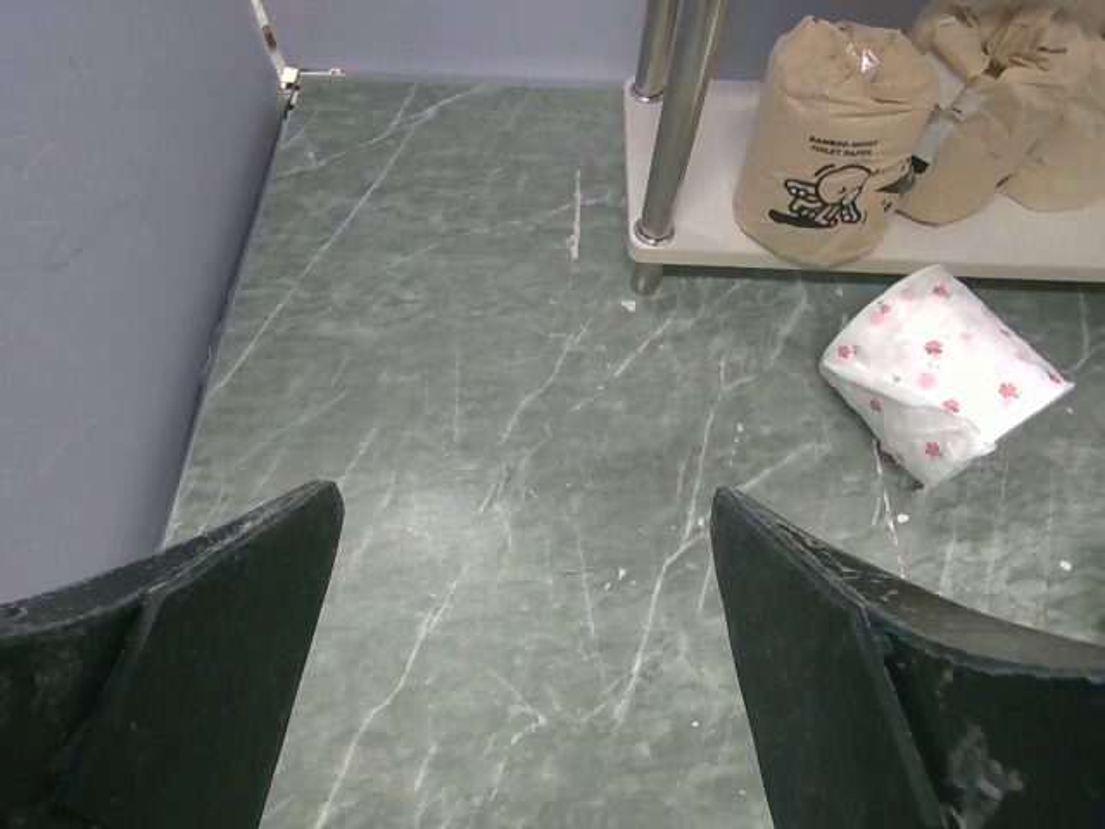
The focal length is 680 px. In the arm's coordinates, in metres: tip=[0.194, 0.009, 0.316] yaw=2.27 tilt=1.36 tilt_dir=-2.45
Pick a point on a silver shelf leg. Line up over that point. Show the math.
Silver shelf leg: pixel (665, 151)
Spot straight below the gripper: (535, 682)
Error right in the picture ≈ 0.076 m
Error up in the picture ≈ 0.305 m
Picture right, in the arm's axes = (cos(yaw), sin(yaw)) = (cos(2.27), sin(2.27)) = (-0.644, 0.765)
Picture up, in the arm's axes = (-sin(yaw), cos(yaw)) = (-0.765, -0.644)
Move = error right · picture right + error up · picture up = 0.076 · (-0.644, 0.765) + 0.305 · (-0.765, -0.644) = (-0.282, -0.138) m
New position = tip + move = (0.194, 0.009) + (-0.282, -0.138) = (-0.088, -0.129) m
Length of the move = √((-0.282)² + (-0.138)²) = 0.314 m
Lined up already (within 0.02 m)? 0.314 ≥ 0.02, so no
